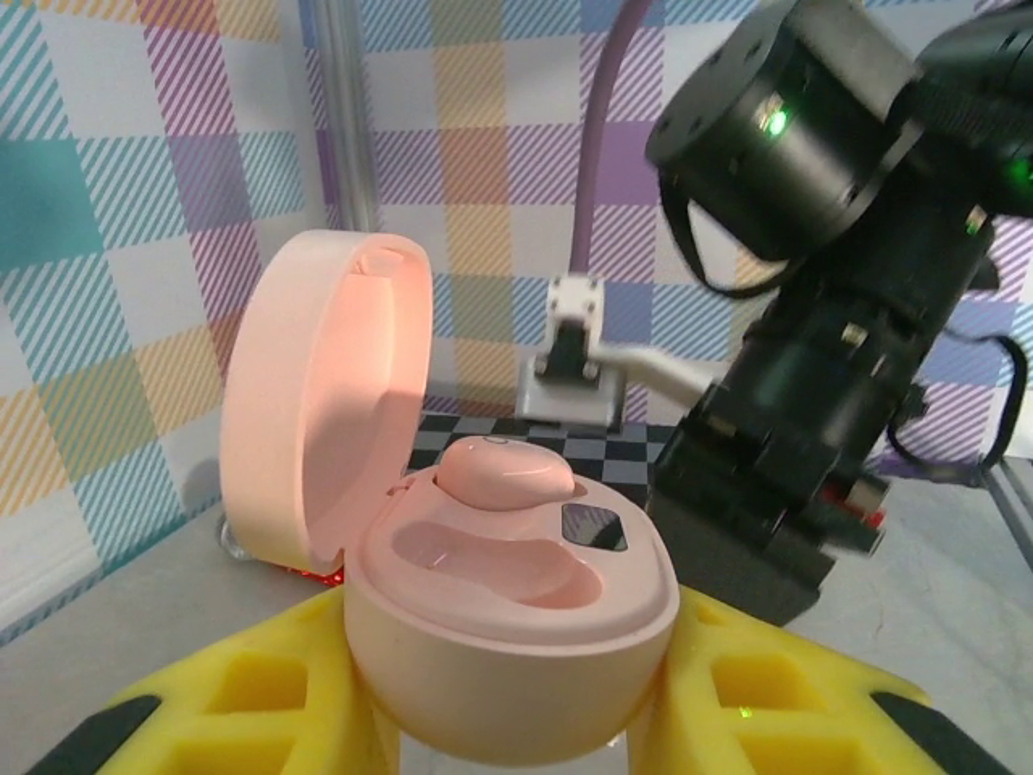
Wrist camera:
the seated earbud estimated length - 2.0cm
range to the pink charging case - 5.9cm
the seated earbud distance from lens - 8.6cm
